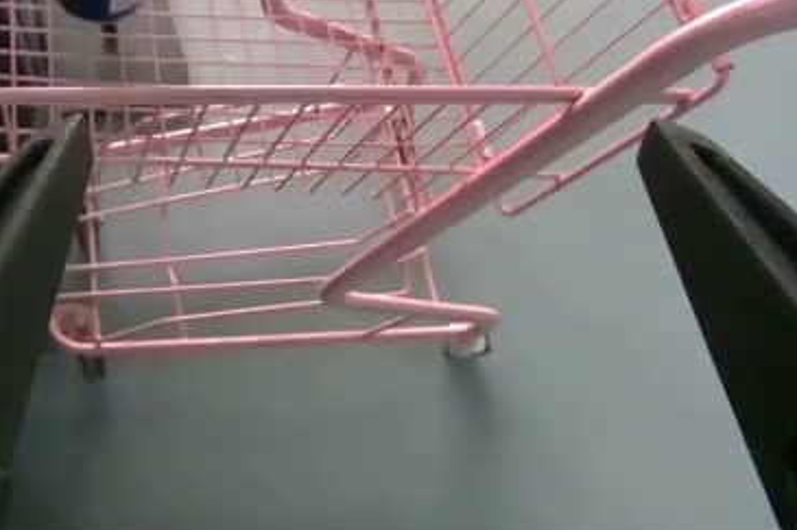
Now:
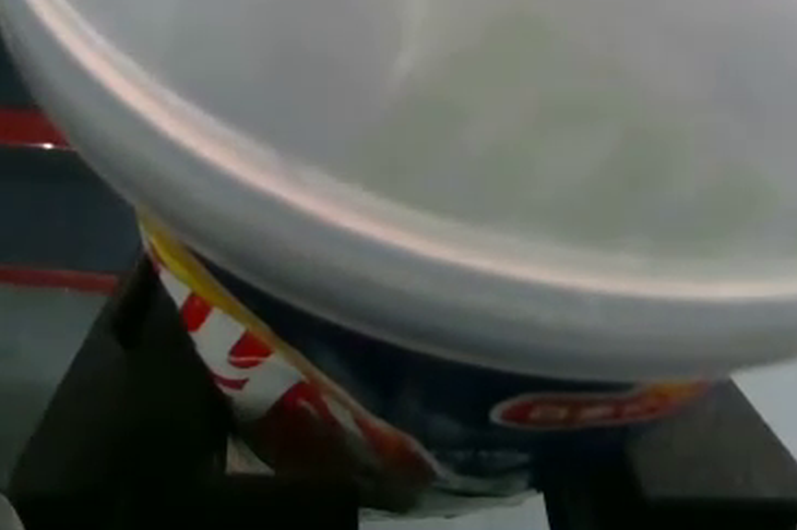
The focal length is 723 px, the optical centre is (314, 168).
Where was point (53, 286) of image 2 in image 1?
out of view
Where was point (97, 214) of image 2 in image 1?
out of view
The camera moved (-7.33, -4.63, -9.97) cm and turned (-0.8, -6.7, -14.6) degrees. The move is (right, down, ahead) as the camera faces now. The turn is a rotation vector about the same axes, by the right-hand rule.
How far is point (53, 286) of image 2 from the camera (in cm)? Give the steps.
Same point in image 1: out of view, so can't triangulate
Depth: about 105.9 cm
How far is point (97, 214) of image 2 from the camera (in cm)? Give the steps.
Same point in image 1: out of view, so can't triangulate
Depth: about 106.0 cm
